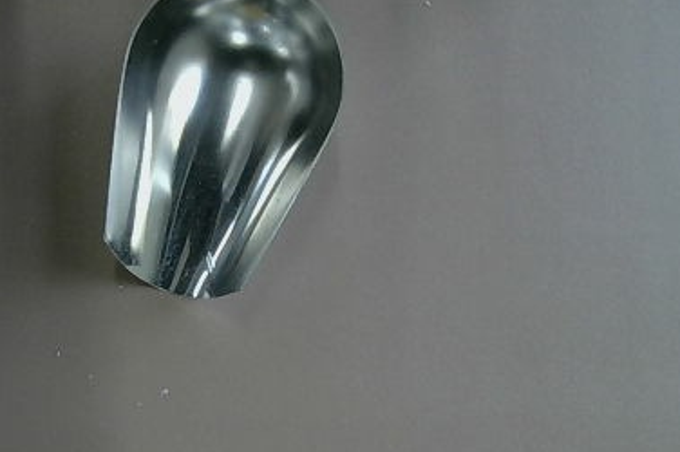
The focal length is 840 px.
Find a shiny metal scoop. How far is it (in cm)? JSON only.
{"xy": [217, 150], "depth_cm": 38.0}
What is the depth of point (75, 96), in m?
0.40
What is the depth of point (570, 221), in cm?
40.4
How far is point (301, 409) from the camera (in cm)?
39.8
